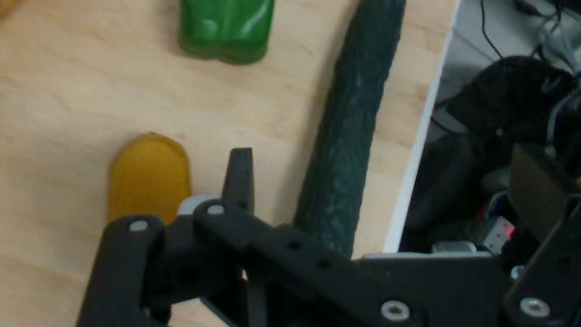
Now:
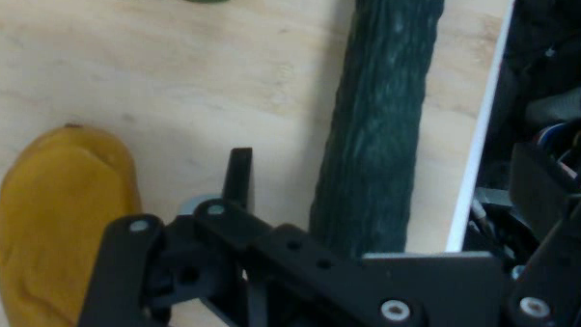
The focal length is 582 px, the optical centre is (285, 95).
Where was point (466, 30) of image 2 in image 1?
[406, 92]
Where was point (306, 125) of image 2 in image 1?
[299, 147]
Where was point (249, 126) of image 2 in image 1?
[261, 146]
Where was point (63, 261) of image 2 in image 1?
[151, 208]
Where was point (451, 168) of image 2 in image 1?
[394, 181]
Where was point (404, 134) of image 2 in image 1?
[361, 150]
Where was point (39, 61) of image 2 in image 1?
[128, 96]
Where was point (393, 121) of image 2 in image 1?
[354, 141]
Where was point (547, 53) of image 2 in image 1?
[497, 132]
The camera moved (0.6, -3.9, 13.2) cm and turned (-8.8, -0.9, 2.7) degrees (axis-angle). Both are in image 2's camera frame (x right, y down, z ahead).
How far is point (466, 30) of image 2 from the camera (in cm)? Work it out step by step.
Match in image 1: (406, 92)
Lens distortion: small
With the camera's turn undone = (406, 92) rotated by (8.8, 0.9, -2.7) degrees = (415, -4)
Shift in x = 415 - 466 = -51 px
Pixels from centre = 415 - 285 = 130 px
Depth = (focal length * move right - pixels from centre * move ahead) / shift = (582 * 0.6 - 130 * 13.2) / (-51) = (349.2 - 1716) / (-51) = -1366.8 / (-51) = 26.8 cm
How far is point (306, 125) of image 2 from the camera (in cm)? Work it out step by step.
Match in image 1: (299, 147)
Lens distortion: small
With the camera's turn undone = (299, 147) rotated by (8.8, 0.9, -2.7) degrees = (308, 57)
Shift in y = 57 - 125 = -68 px
Pixels from centre = 57 - 95 = -38 px
Depth = (focal length * move down - pixels from centre * move ahead) / shift = (582 * (-3.9) - (-38) * 13.2) / (-68) = (-2269.8 - (-501.6)) / (-68) = -1768.2 / (-68) = 26.0 cm
